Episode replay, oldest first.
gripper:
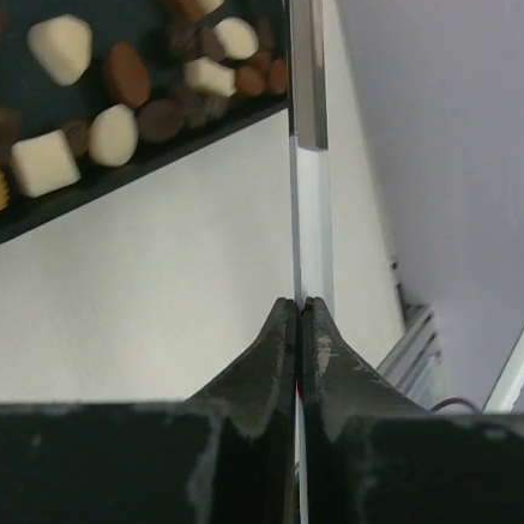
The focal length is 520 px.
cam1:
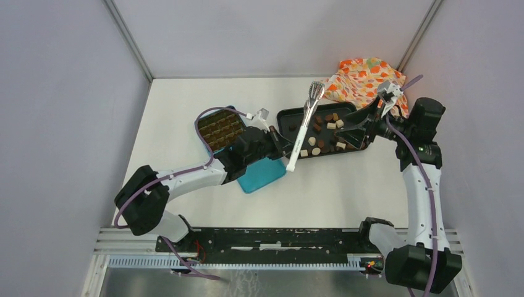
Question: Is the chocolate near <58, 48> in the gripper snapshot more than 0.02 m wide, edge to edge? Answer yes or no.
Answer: Yes.

